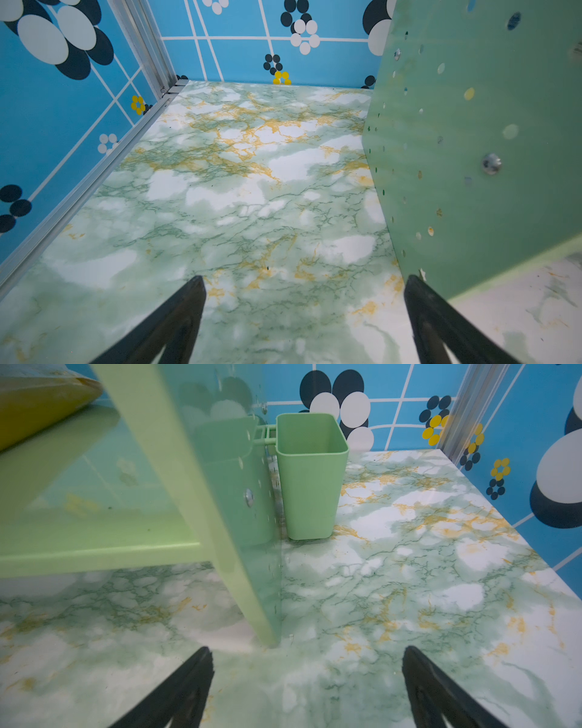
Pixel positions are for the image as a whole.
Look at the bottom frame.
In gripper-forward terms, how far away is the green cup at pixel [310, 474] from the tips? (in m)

0.116 meters or so.

